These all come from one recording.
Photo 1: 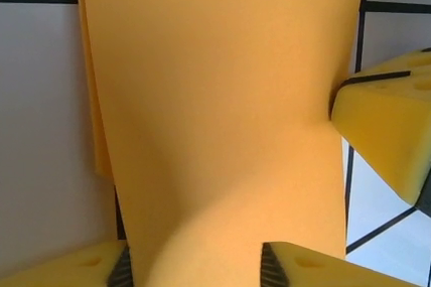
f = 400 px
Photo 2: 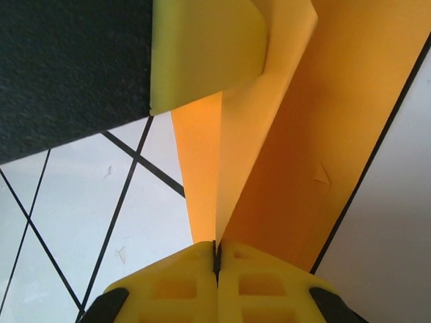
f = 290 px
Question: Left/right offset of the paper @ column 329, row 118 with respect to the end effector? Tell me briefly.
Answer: 1.4 in right or so.

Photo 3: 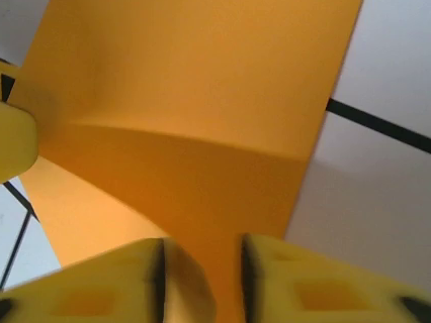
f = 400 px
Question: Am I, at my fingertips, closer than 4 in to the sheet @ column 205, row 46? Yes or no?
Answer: Yes

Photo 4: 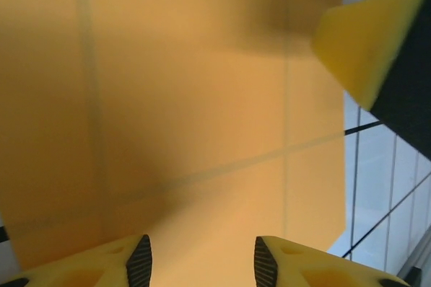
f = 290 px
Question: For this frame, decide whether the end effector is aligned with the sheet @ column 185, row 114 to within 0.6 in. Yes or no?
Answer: No

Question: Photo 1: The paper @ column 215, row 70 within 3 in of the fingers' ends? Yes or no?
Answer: Yes

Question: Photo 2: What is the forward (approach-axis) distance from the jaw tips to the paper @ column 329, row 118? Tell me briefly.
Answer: It's 0.8 in.

